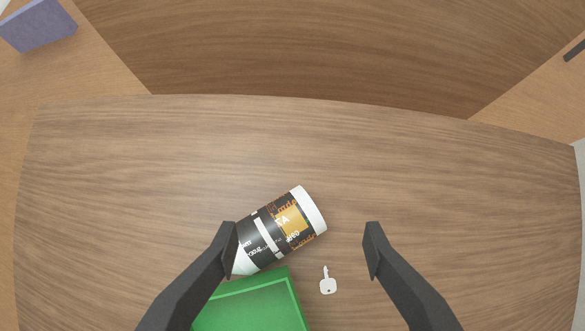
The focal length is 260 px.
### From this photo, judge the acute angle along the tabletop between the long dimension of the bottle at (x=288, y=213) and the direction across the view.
32 deg

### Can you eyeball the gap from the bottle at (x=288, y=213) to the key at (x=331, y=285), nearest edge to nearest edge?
0.05m

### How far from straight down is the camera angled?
14 deg

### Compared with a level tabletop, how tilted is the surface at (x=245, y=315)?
0 deg

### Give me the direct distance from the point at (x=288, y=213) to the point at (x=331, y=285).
0.13m

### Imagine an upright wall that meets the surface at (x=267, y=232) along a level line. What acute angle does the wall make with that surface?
85 deg

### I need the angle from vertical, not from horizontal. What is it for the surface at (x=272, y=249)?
58 deg

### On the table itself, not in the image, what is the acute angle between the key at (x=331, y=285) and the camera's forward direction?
13 deg

